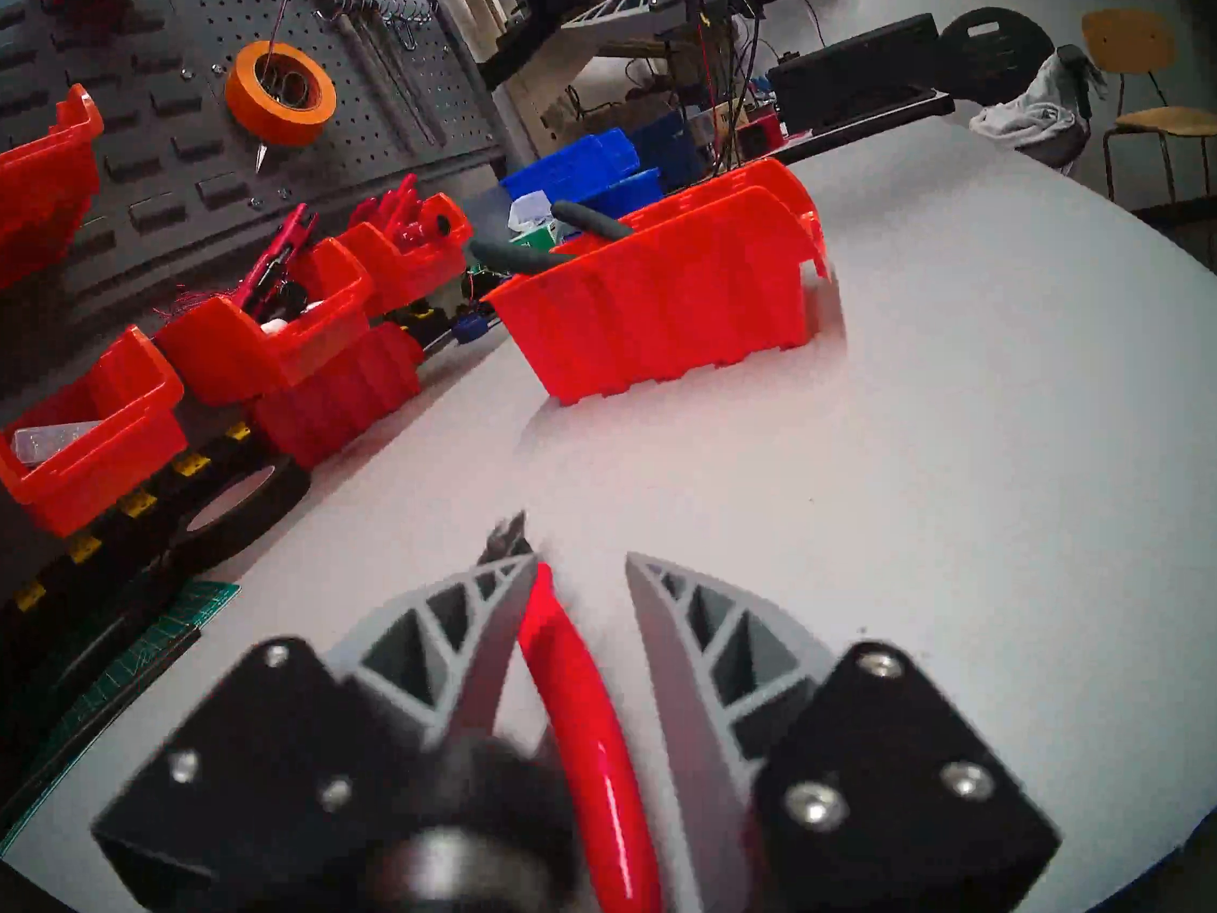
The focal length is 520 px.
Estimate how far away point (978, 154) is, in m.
0.39
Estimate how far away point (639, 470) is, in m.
0.20
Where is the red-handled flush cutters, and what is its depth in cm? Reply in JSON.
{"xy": [587, 702], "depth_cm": 10.7}
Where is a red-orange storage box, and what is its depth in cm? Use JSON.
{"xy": [653, 325], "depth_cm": 24.9}
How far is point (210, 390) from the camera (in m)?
0.38
